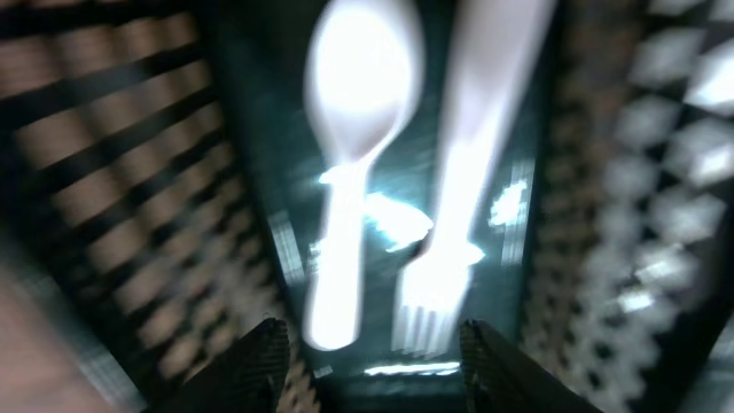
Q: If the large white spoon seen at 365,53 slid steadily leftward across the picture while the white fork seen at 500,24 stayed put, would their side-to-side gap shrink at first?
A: no
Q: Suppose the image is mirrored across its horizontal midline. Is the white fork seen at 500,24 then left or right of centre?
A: right
